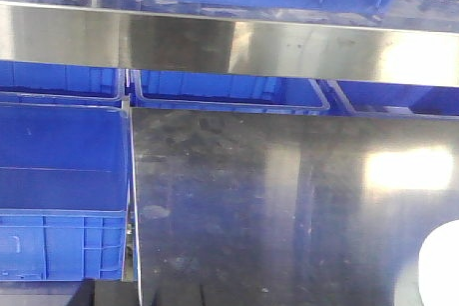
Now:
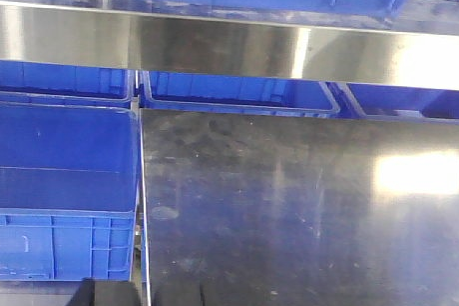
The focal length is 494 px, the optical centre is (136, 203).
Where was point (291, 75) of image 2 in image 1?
[282, 72]
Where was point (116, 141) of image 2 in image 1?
[107, 140]
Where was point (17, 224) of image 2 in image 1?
[8, 224]
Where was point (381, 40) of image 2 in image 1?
[370, 37]
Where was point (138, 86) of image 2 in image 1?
[129, 85]
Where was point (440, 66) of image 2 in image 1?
[428, 63]
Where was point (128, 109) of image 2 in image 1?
[119, 108]
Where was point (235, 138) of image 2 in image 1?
[226, 136]
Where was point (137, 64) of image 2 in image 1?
[127, 63]
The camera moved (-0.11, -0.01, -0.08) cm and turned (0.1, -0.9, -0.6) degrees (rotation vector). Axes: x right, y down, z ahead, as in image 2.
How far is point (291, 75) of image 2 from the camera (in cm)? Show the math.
Match in image 1: (282, 72)
Lens distortion: small
Without the rotation = (282, 72) rotated by (-0.1, 0.9, 0.6) degrees = (292, 74)
Shift in x = 292 - 291 = 1 px, too small to triangulate
Estimated depth ≈ 53.5 cm
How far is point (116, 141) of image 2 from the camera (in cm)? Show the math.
Match in image 1: (107, 140)
Lens distortion: small
Without the rotation = (107, 140) rotated by (-0.1, 0.9, 0.6) degrees = (115, 141)
Shift in x = 115 - 116 = -1 px, too small to triangulate
Estimated depth ≈ 109.7 cm
